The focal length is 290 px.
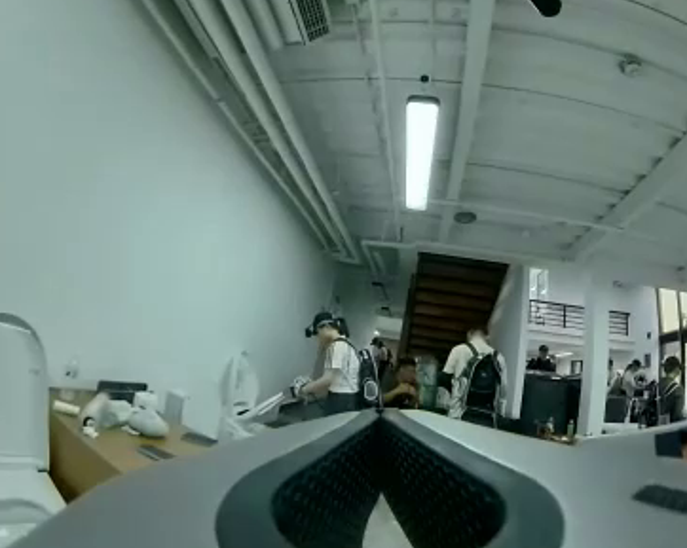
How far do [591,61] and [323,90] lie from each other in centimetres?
170.7

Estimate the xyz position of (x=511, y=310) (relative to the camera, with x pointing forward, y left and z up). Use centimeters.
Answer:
(315.6, -205.5, -45.2)

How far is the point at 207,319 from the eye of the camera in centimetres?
193.8

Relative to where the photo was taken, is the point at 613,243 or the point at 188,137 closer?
the point at 188,137

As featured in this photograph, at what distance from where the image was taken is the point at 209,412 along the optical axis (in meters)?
1.632

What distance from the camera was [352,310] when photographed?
4.078 metres

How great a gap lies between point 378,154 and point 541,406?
3093 millimetres

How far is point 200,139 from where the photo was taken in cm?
162.6

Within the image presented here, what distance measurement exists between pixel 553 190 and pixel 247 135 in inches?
98.96

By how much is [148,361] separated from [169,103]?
4.766 ft

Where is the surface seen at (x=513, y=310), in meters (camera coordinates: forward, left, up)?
(3.099, -2.046, -0.445)

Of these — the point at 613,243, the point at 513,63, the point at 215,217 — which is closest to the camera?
the point at 513,63

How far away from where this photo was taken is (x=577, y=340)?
3.276 m

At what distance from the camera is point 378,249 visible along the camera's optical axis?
3710 mm

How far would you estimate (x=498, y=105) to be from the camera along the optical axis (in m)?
1.529

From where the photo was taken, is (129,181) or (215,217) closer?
(129,181)

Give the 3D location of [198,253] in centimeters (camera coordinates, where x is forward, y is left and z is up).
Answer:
(178.1, 94.7, 13.4)

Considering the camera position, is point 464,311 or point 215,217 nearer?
point 215,217

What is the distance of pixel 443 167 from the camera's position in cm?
219.1

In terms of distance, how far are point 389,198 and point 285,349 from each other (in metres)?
2.006

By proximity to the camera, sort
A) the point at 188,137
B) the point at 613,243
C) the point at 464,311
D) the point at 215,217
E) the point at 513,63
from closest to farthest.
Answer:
the point at 513,63 → the point at 188,137 → the point at 215,217 → the point at 613,243 → the point at 464,311

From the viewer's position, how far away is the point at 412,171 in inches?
75.82

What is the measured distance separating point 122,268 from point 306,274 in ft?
7.437
